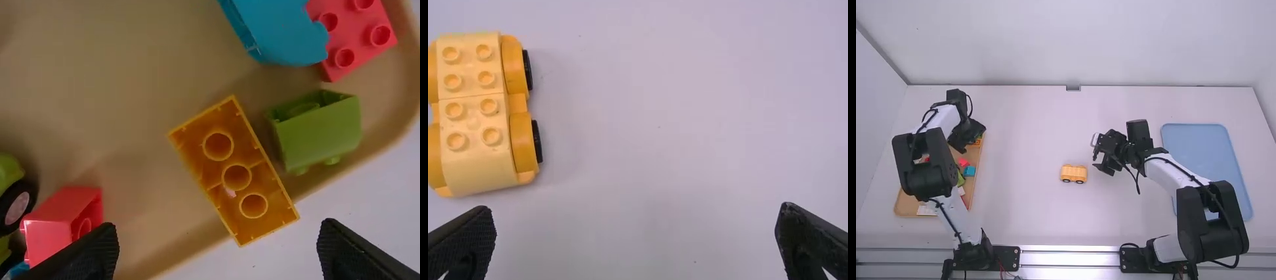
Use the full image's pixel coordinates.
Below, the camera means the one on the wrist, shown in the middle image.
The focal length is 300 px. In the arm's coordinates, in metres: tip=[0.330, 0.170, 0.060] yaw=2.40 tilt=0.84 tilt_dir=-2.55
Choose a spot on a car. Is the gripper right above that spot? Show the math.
Car: pixel (477, 118)
Where the gripper would land: (596, 221)
Error right in the picture ≈ -0.067 m
Error up in the picture ≈ 0.050 m
Picture right, in the arm's axes = (cos(yaw), sin(yaw)) = (cos(2.40), sin(2.40)) = (-0.737, 0.675)
Picture up, in the arm's axes = (-sin(yaw), cos(yaw)) = (-0.675, -0.737)
Move = error right × picture right + error up × picture up = -0.067 × (-0.737, 0.675) + 0.050 × (-0.675, -0.737) = (0.016, -0.082) m
Target = tip + move = (0.330, 0.170) + (0.016, -0.082) = (0.346, 0.088) m
Distance to move = √(0.016² + (-0.082)²) = 0.084 m
Lined up (within 0.02 m)? 0.084 ≥ 0.02, so no
